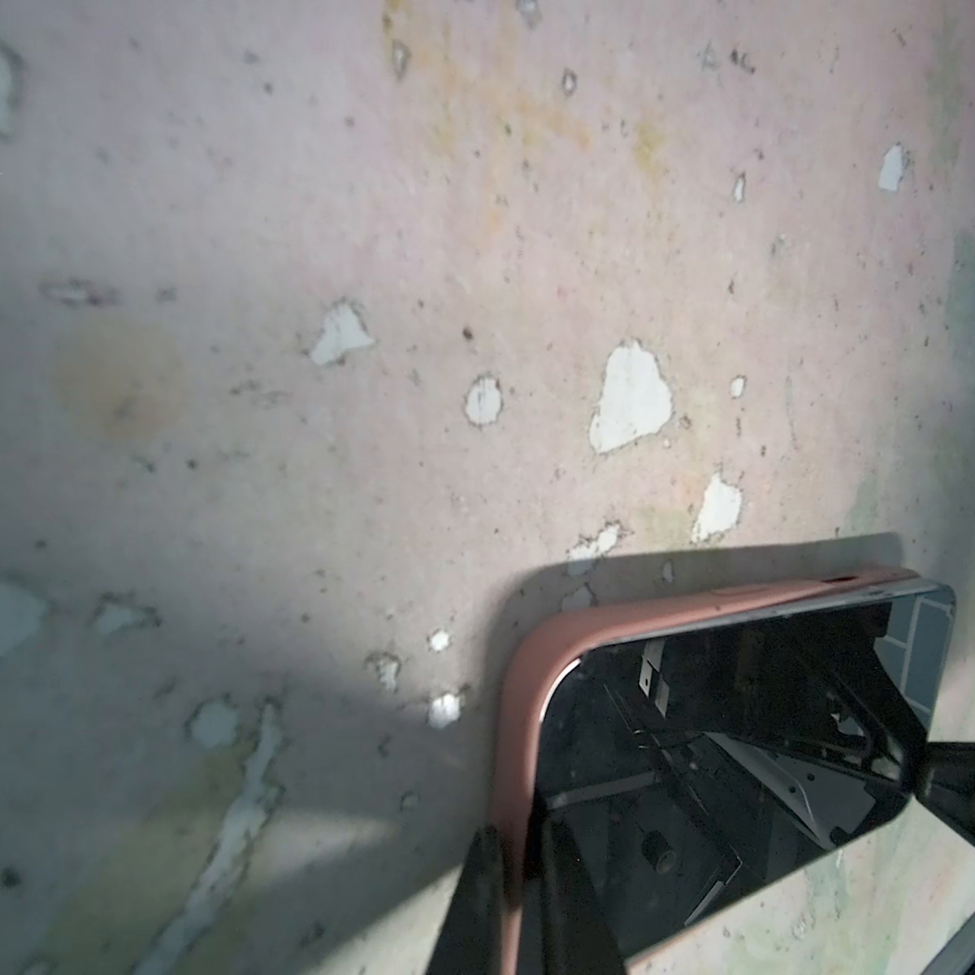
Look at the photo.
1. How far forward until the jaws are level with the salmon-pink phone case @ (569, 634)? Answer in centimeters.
1.5
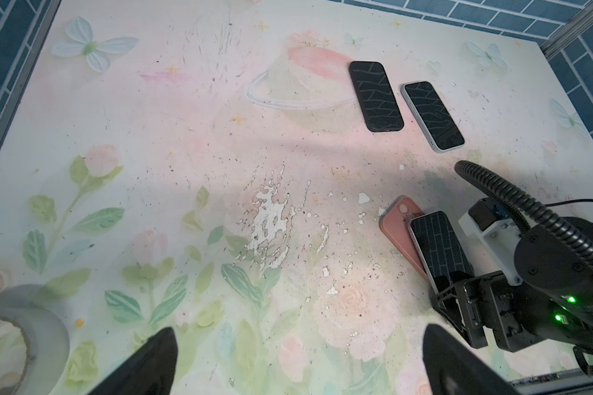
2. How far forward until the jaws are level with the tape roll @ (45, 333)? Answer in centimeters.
9.5
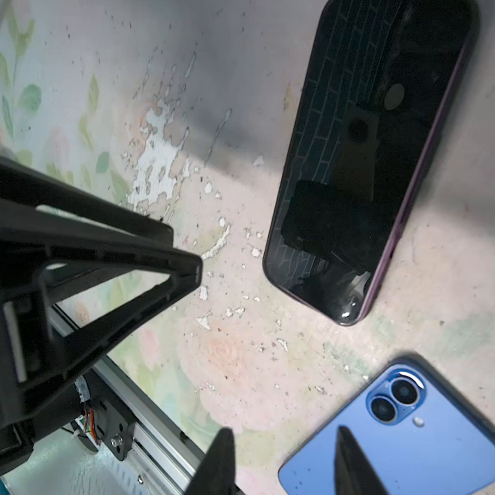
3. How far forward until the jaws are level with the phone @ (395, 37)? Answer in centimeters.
10.7
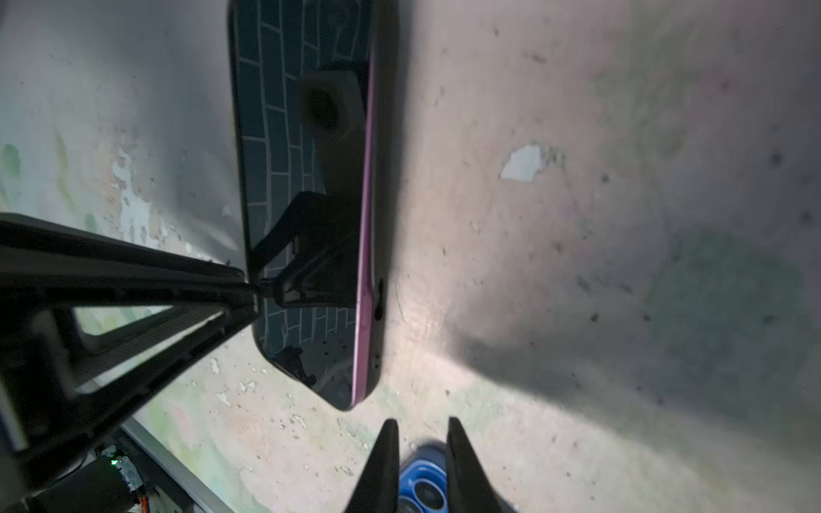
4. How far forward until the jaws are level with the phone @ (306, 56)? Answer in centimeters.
5.8
